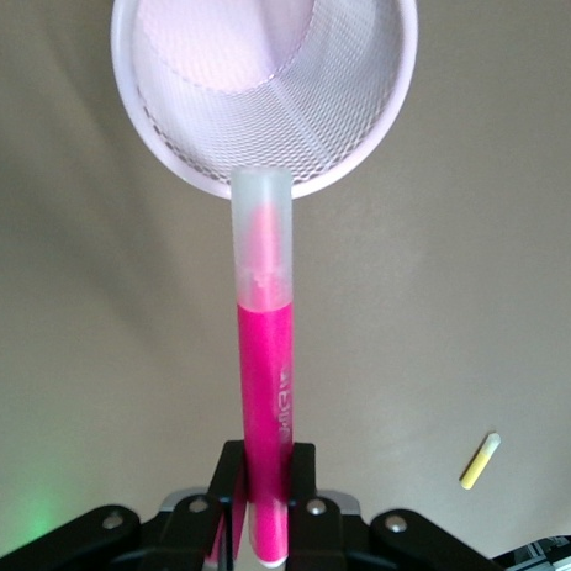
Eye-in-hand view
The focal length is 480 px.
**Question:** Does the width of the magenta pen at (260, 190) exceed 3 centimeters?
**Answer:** No.

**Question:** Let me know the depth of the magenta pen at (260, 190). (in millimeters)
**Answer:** 117 millimeters.

